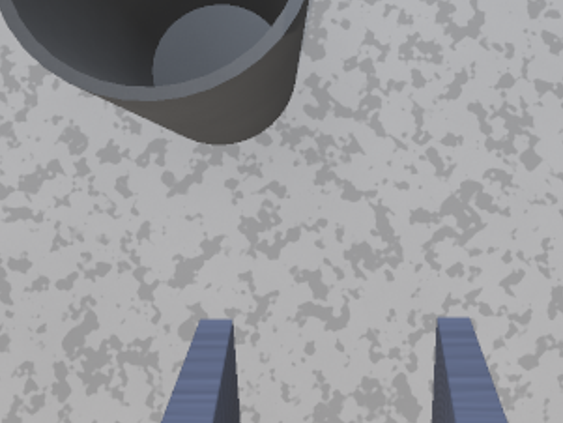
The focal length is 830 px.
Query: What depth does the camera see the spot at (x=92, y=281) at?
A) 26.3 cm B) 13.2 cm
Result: A
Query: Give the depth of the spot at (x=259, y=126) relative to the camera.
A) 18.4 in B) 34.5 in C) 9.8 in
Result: C
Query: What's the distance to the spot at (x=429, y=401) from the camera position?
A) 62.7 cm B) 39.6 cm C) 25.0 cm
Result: C
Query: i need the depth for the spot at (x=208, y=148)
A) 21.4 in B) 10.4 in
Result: B
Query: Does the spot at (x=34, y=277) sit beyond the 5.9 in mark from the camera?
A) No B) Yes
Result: B
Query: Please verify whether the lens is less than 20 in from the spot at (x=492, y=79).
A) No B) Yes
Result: B
